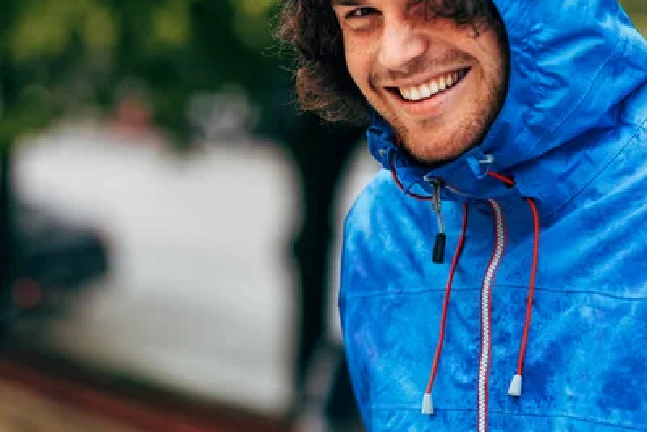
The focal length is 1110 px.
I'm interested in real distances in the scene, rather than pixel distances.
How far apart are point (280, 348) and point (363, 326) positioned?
293 inches

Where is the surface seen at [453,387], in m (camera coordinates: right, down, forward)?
(0.18, 0.24, 1.56)

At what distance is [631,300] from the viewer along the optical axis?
137cm

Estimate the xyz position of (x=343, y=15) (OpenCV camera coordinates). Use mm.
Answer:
(29, -285, 1564)

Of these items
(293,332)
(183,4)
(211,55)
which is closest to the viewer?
(183,4)

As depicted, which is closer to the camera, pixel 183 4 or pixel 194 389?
pixel 183 4

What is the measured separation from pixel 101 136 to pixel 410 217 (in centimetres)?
2837

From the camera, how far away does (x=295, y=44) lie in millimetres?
1823

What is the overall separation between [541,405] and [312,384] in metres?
3.38

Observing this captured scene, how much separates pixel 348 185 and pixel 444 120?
654 inches

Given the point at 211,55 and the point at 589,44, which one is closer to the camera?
the point at 589,44

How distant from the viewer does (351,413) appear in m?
4.63

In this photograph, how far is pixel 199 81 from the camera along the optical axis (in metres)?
5.40

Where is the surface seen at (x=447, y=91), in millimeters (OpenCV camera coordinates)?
(167, -168, 1486)

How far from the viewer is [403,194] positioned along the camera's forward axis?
1.77m

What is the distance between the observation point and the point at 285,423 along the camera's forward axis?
5531 millimetres

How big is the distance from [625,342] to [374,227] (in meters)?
0.53

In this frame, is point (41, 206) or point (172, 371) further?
point (41, 206)

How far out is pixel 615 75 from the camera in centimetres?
145

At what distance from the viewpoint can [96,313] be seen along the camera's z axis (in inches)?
401

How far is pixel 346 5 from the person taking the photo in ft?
5.04

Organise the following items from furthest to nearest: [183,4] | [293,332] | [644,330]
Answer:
[293,332]
[183,4]
[644,330]

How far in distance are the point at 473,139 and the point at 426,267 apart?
25 cm
